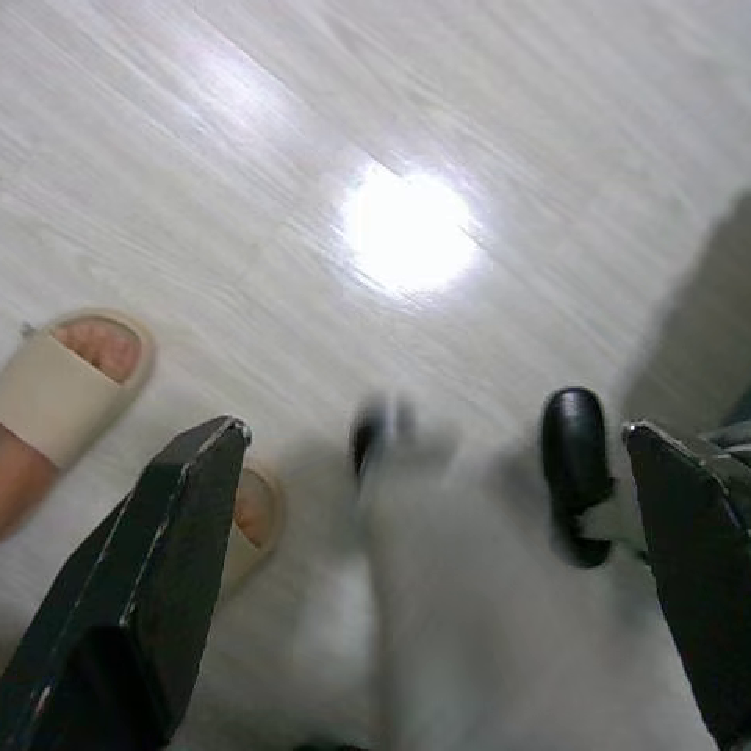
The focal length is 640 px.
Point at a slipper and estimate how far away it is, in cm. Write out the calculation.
Position in the image: (50, 398)
Edge pixels: (25, 441), (121, 314)
Apparent size = sqrt((121 - 25)^2 + (441 - 314)^2) = 159 px
Real size: about 13.8 cm
Depth = focal length * real size / apparent size = 640 * 13.8 / 159 = 55.5 cm
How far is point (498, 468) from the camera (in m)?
0.65
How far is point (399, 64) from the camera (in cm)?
61.5
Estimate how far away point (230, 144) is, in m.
0.60
